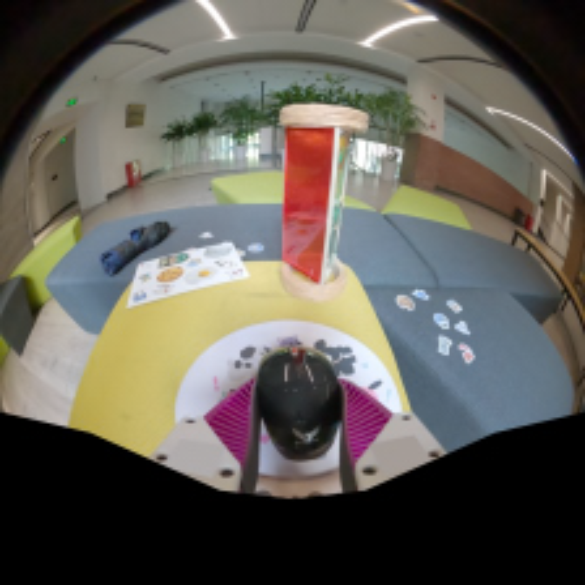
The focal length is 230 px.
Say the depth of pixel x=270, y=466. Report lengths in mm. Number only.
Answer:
149
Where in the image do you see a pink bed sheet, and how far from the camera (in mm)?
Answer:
No pink bed sheet in view
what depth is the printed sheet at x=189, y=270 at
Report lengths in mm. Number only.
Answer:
375
